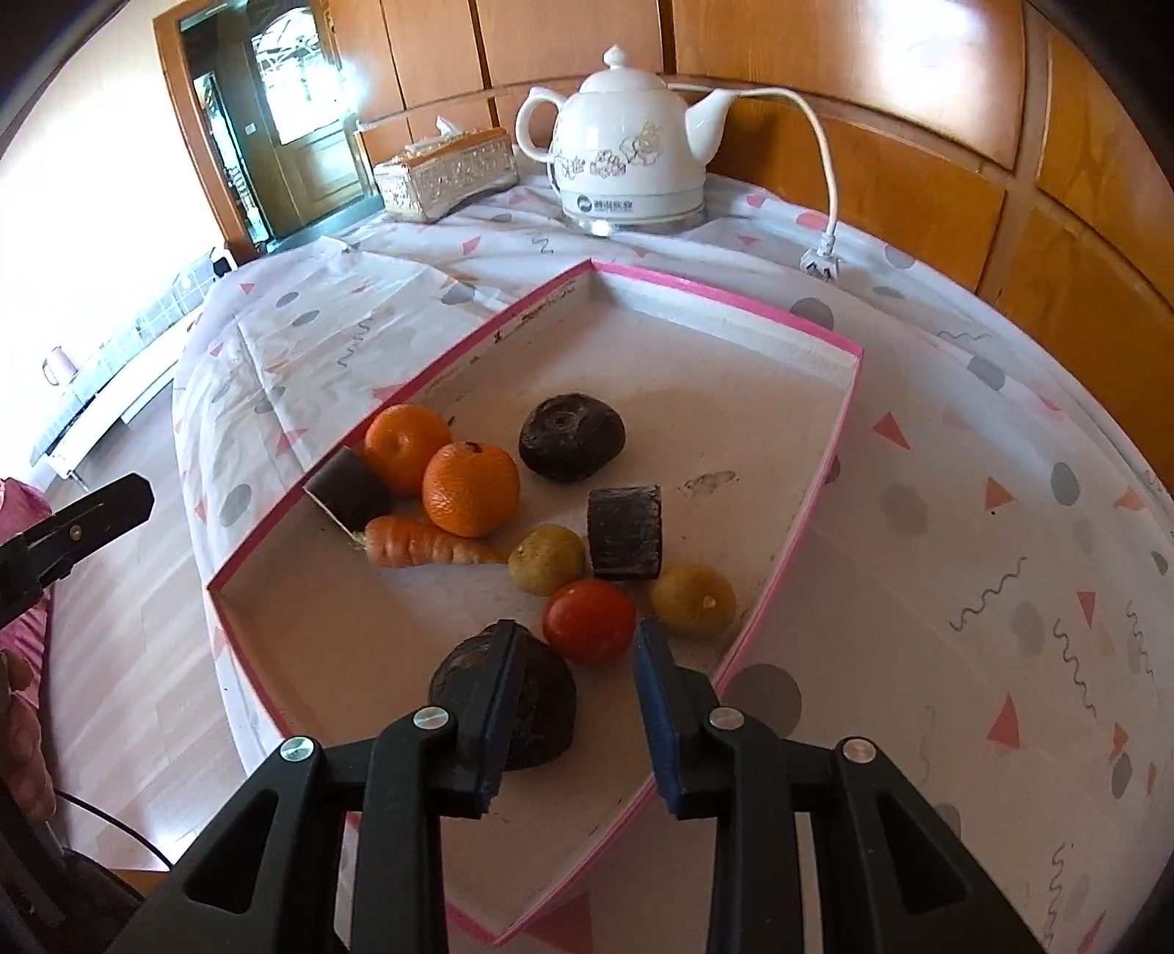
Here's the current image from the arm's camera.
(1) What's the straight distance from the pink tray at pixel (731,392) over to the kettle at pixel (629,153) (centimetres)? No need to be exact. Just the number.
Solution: 26
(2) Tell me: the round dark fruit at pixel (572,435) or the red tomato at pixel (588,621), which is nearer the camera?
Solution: red tomato
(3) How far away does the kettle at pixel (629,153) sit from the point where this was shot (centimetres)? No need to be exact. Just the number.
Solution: 29
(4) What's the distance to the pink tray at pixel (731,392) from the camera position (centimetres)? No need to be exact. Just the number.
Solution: 22
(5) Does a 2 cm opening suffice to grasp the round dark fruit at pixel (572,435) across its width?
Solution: No
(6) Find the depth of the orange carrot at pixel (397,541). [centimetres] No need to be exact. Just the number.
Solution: 17
